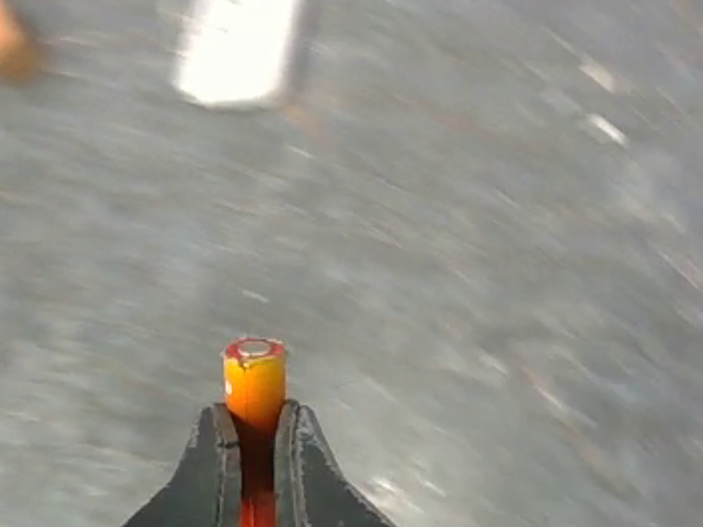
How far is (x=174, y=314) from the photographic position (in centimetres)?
38.2

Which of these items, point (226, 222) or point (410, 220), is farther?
point (226, 222)

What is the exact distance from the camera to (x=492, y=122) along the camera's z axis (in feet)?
1.20

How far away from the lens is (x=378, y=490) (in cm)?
32.2

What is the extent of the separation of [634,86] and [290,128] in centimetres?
14.6

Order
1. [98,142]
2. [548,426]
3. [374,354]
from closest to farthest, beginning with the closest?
[548,426] → [374,354] → [98,142]

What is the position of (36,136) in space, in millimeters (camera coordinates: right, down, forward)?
(-169, -68, 454)

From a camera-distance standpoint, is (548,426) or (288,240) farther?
(288,240)

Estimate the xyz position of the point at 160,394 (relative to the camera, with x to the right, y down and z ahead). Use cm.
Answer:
(-8.4, 5.7, 36.9)

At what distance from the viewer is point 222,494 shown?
9.9cm

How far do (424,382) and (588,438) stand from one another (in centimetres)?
6.3

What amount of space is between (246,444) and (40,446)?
290 mm

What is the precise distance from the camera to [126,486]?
0.36 m

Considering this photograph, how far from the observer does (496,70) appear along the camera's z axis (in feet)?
1.23

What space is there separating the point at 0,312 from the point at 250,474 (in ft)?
1.15

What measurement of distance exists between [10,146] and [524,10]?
272 millimetres

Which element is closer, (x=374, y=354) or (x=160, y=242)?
(x=374, y=354)

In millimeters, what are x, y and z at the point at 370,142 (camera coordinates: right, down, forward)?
(7, -52, 382)

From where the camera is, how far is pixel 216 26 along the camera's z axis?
16.08 inches

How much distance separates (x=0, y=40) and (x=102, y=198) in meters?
0.12

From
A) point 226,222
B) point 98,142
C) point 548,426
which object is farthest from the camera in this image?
point 98,142

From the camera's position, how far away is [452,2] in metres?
0.40

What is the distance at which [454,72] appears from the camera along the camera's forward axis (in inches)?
15.06
